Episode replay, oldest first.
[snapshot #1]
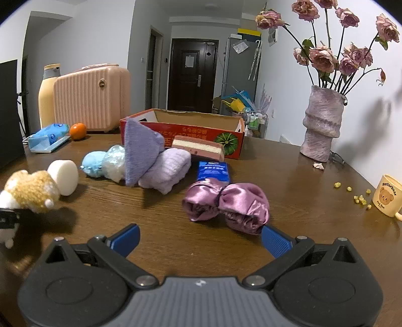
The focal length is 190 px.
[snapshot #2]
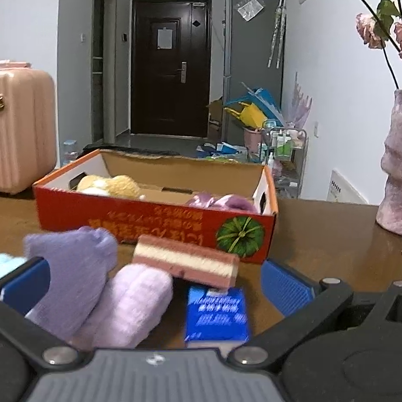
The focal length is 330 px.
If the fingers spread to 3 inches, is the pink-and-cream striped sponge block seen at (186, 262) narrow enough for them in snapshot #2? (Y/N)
Y

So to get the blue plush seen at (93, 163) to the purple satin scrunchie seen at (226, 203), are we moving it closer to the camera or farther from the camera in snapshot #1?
closer

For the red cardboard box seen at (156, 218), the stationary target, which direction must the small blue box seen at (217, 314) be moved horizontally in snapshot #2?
left

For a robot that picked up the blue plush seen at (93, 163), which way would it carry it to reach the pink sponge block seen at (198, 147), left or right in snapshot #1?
right

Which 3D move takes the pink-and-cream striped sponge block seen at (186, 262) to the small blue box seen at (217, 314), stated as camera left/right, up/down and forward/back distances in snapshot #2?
1.0 inches to the right, 1.6 inches down, 1.4 inches back

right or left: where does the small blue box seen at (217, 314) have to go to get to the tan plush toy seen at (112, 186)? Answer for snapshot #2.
left

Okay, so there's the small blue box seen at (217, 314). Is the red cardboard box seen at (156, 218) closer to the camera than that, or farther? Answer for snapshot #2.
farther

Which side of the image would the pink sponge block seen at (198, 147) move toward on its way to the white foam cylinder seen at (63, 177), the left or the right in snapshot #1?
left

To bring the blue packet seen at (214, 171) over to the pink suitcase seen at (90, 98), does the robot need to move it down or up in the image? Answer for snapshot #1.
up

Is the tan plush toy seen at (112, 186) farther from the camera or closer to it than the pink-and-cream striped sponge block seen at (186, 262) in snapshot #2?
farther

